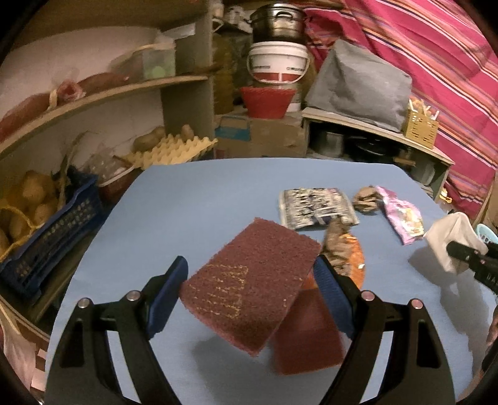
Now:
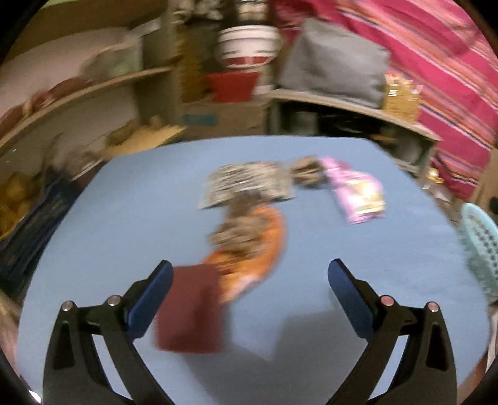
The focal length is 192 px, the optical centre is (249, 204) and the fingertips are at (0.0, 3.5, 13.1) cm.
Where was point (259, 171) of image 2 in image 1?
[329, 198]
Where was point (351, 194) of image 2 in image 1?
[403, 220]
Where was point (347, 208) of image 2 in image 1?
[403, 233]
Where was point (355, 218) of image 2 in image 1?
[408, 241]
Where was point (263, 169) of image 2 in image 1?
[331, 196]
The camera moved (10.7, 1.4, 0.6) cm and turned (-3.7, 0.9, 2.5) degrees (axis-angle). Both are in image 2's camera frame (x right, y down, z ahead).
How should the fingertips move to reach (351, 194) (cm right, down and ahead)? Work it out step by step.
Same point in image 1: (403, 220)
Lens distortion: too large to triangulate
Depth ≈ 24.4 cm
Right of the camera ≈ 14.4 cm
Down from the camera ≈ -1.4 cm
From the fingertips = (right, down, depth) - fingertips = (14.4, -1.4, 24.4) - (0.0, 3.5, 13.1) = (14.4, -4.9, 11.3) cm
Is that point where the fingertips would close? no
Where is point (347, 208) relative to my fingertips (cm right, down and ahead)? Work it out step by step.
Same point in image 1: (403, 233)
Lens distortion: too large to triangulate
Depth ≈ 23.2 cm
Right of the camera ≈ 13.1 cm
Down from the camera ≈ 0.6 cm
From the fingertips = (right, down, depth) - fingertips = (13.1, 0.6, 23.2) - (0.0, 3.5, 13.1) = (13.1, -2.9, 10.1) cm
Is that point where the fingertips would close? no
